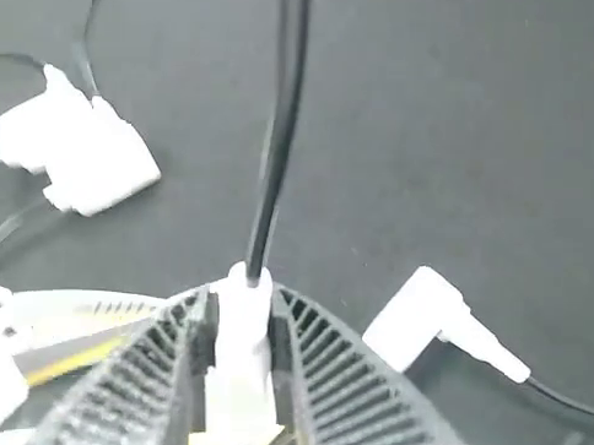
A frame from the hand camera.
Q1. Quick one: how much further out is the surface at (341, 229) than the surface at (372, 389) (centimeters)? Leave out the unit.
A1. 19

Q2. From where this photo was taken, how far away is the white plug seen at (236, 359) (centimeters)? Leave out the unit.
A2. 12

Q3. Work out whether the surface at (291, 244) or the surface at (388, 311) is the more distant one.
A3. surface at (291, 244)

